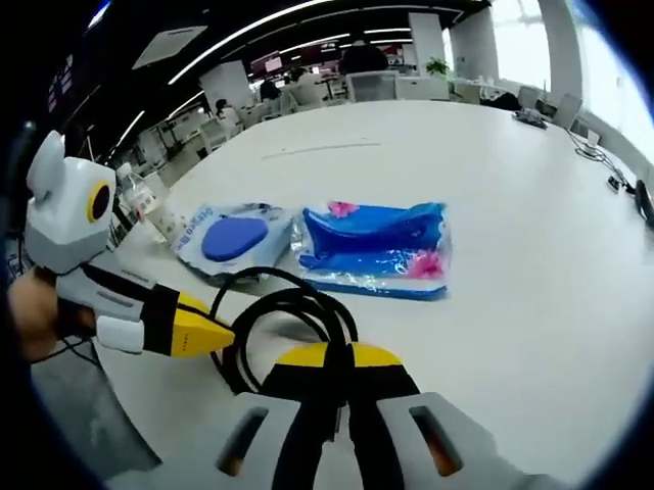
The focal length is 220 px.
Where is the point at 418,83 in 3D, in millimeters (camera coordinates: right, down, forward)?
(1074, -2194, 2069)

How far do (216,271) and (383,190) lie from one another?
0.225 metres

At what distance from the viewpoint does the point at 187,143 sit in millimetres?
3781

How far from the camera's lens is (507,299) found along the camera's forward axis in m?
0.134

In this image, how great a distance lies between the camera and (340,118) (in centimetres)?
61.1

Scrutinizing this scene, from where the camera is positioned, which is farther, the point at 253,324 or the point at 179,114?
the point at 179,114

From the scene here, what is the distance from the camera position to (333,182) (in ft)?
1.013

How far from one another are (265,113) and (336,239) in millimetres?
3273

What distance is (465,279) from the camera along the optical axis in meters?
0.158

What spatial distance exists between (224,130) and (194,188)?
9.064ft

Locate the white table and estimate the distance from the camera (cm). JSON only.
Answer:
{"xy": [511, 204], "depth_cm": 20.5}

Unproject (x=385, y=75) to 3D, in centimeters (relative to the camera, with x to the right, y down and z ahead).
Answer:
(40.4, -145.0, 132.5)

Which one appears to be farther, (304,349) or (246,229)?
(246,229)

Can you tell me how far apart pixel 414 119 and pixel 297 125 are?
409 mm

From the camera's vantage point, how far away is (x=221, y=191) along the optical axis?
0.398 m

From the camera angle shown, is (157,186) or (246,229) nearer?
(246,229)

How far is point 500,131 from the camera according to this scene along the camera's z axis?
38.8 centimetres

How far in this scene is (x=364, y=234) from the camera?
7.28 inches

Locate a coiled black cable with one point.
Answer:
(296, 306)
